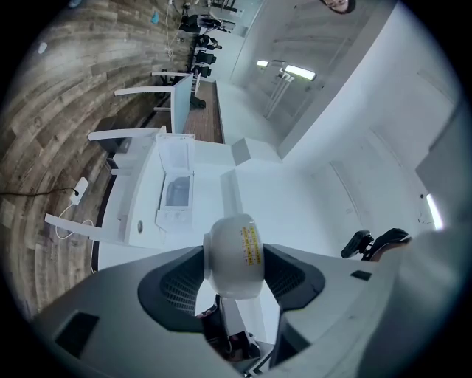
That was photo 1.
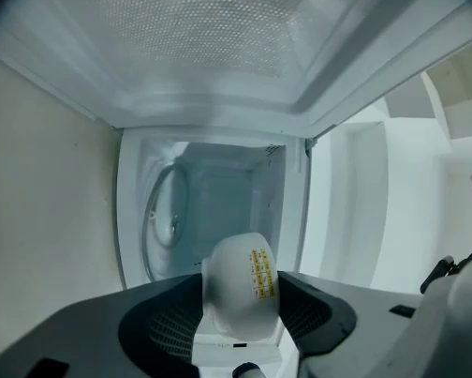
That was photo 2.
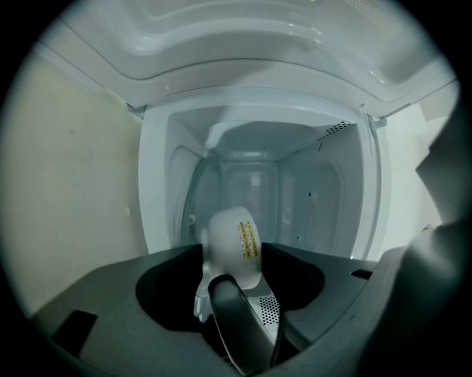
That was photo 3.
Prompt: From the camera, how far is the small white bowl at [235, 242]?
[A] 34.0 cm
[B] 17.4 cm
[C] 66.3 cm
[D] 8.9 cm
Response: D

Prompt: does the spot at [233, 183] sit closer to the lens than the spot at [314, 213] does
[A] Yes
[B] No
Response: B

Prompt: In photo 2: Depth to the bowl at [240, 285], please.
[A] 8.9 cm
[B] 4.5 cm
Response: A

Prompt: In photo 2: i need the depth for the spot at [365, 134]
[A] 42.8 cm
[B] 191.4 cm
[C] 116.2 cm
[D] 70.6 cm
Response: A

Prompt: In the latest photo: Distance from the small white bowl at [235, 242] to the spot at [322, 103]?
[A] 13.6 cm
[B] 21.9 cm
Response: A

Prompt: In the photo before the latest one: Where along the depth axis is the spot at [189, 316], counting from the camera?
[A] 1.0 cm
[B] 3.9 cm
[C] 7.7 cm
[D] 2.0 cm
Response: C

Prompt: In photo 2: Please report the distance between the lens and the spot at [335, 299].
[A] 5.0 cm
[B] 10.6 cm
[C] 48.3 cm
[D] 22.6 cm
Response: A

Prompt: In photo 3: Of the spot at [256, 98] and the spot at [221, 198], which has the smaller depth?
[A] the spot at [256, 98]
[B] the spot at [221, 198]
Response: A

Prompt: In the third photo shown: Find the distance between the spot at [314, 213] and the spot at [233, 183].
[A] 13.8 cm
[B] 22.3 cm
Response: B

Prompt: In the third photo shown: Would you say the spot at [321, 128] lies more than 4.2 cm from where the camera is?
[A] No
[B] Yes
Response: B

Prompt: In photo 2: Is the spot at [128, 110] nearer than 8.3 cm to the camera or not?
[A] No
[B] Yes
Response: A

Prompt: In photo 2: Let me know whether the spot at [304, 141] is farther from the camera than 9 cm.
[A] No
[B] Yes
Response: B

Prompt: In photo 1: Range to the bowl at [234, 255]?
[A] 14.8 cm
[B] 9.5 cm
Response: B

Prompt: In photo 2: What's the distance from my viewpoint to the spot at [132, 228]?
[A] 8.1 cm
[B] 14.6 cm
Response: B

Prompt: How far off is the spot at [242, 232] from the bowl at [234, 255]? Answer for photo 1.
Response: 2.3 cm.

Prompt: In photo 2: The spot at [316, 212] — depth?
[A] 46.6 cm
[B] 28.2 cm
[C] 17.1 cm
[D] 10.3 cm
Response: A

